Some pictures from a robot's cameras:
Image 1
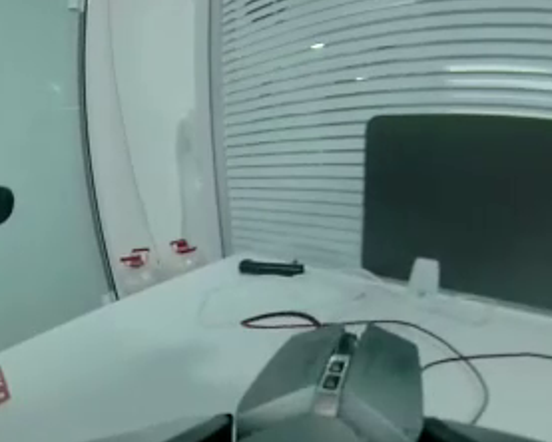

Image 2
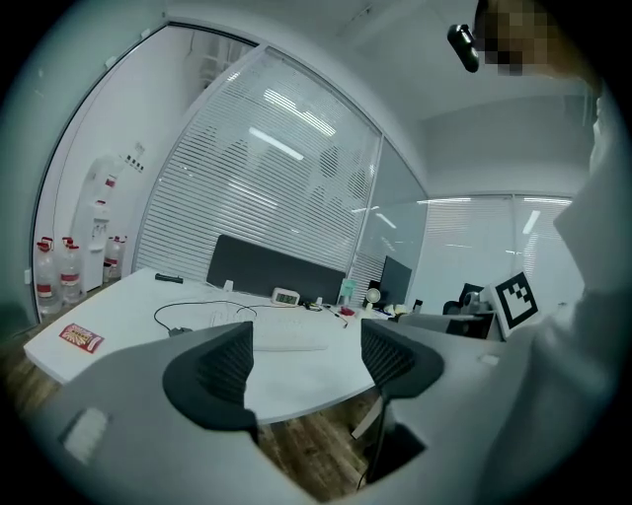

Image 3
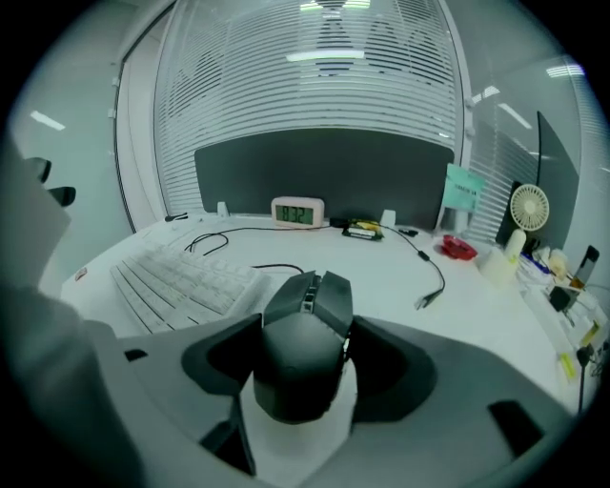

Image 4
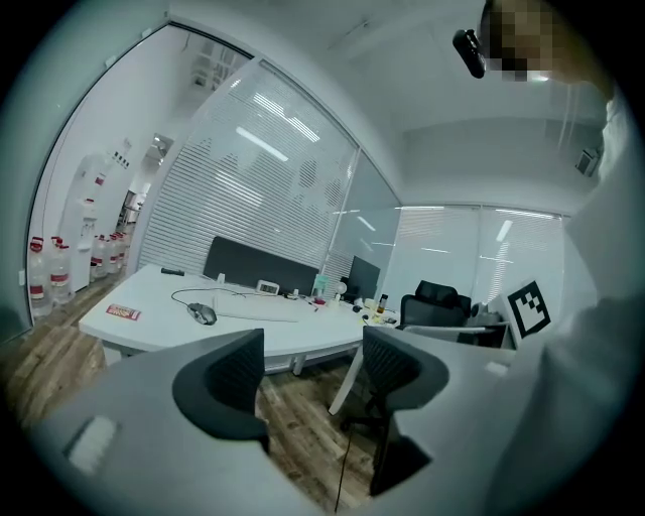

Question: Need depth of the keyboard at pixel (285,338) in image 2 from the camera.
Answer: ~425 millimetres

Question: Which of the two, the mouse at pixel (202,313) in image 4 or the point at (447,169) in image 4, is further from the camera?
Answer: the point at (447,169) in image 4

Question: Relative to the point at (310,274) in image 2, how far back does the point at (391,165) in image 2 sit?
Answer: ~440 millimetres

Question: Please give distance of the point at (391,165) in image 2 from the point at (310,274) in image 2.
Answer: ~1366 millimetres

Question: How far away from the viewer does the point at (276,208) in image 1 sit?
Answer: ~609 millimetres

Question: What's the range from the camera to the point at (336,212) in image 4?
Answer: ~1358 millimetres

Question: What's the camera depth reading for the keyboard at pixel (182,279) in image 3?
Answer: ~150 millimetres

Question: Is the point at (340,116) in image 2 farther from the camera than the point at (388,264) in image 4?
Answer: no

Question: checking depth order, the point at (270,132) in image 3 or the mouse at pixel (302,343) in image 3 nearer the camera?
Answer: the mouse at pixel (302,343) in image 3

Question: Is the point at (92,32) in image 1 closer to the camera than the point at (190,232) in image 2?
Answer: no

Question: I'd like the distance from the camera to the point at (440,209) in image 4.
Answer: ~1821 millimetres

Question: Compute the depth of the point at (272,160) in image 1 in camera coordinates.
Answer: ~596 millimetres

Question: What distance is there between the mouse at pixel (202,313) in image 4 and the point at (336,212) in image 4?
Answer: ~1244 millimetres

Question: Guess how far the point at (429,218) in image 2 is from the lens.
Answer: ~1792 millimetres

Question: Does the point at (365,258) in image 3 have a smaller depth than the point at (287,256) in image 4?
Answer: yes

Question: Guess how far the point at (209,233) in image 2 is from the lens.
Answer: ~605 millimetres

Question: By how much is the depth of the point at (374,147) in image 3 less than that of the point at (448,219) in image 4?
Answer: 1431 millimetres

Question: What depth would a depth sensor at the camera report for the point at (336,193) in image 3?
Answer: ~361 millimetres

